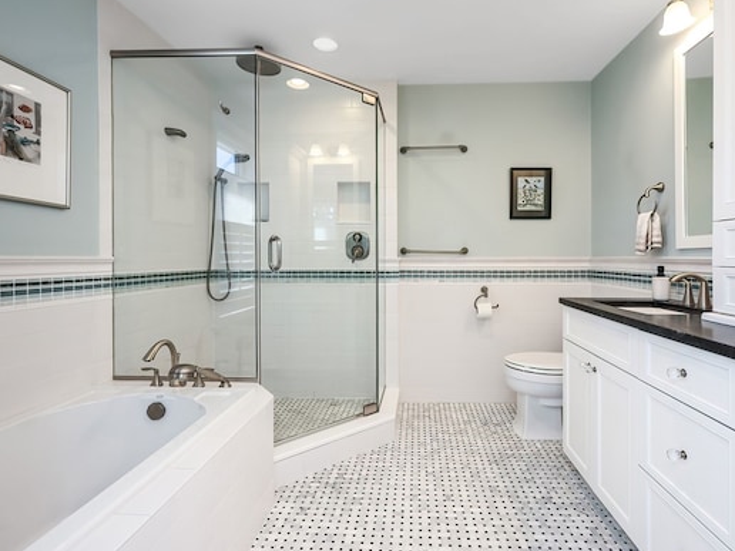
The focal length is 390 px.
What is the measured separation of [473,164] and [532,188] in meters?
0.46

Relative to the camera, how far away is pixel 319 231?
2608mm

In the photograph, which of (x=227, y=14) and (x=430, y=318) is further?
(x=430, y=318)

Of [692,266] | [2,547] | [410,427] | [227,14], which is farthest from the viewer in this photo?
[410,427]

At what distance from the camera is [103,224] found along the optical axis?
6.36 ft

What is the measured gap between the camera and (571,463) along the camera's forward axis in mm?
1883

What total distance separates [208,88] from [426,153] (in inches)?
57.6

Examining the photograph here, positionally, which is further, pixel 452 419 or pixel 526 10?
pixel 452 419

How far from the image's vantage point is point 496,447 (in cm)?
216

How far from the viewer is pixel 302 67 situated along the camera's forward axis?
219 cm

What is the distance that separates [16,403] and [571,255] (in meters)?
3.07

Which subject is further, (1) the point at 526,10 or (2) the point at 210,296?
(2) the point at 210,296

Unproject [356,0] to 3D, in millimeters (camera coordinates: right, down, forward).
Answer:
(-45, -1335, 1903)

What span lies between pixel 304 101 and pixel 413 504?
2277 mm

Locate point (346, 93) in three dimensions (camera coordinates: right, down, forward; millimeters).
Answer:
(-122, -1158, 2497)

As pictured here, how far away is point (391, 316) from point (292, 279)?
2.53 feet

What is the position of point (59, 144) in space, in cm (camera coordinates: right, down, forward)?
(-124, -53, 169)

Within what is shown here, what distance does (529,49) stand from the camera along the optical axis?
229 centimetres

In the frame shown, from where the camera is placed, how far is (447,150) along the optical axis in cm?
282

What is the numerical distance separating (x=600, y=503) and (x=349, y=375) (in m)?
1.53

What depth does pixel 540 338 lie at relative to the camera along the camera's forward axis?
2.78m

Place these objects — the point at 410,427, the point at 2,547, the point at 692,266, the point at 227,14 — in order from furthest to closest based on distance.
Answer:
the point at 410,427
the point at 227,14
the point at 692,266
the point at 2,547

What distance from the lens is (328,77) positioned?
7.61ft
